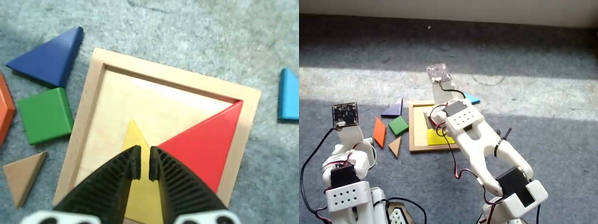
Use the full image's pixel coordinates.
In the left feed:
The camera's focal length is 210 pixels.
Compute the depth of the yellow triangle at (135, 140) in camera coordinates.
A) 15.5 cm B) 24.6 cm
A)

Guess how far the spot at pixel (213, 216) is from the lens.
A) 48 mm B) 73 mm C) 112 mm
B)

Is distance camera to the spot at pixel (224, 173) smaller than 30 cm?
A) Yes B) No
A)

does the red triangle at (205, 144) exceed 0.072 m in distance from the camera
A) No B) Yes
B)

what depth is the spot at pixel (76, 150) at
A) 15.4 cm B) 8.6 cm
A)

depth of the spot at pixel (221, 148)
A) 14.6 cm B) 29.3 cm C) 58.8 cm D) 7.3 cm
A)

